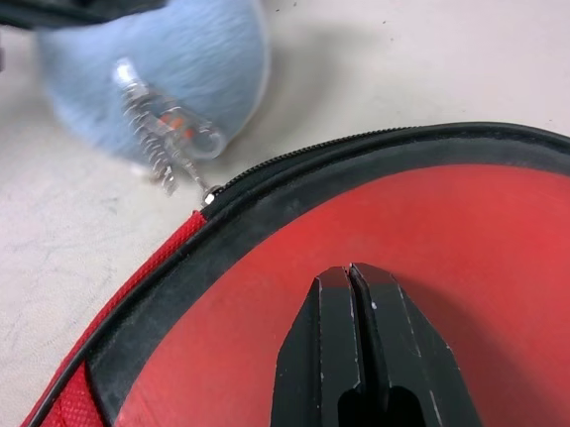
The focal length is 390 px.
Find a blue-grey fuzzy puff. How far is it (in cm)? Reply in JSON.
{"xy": [200, 50], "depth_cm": 12.7}
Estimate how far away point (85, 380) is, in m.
0.099
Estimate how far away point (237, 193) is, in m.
0.116
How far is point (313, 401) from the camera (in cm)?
5.9
